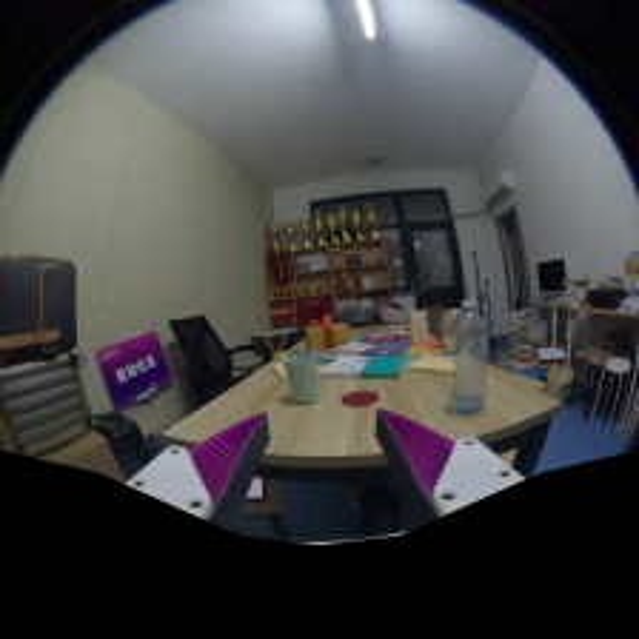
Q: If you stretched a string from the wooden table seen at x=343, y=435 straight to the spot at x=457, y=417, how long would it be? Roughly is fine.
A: 22 centimeters
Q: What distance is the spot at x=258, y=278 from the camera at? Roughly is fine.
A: 343 centimeters
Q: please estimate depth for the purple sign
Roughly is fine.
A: 132 centimeters
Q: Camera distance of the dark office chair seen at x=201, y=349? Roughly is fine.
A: 170 centimeters
